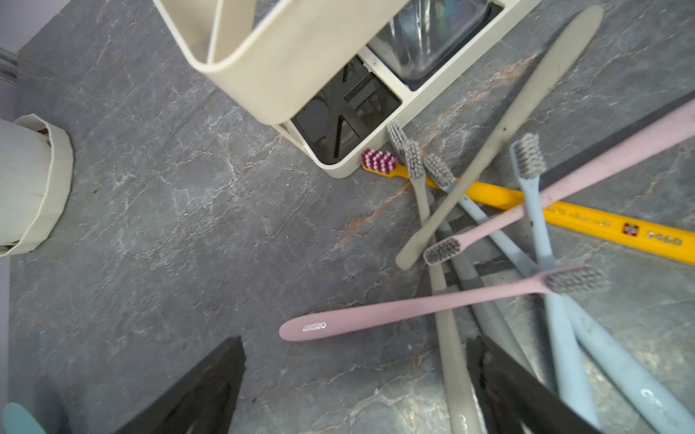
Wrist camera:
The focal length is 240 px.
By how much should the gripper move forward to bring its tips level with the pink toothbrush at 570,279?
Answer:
2.2 centimetres
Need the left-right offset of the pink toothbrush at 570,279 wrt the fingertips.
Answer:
right: 9.8 centimetres
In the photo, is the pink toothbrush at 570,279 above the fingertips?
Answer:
yes
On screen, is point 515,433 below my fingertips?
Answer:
yes
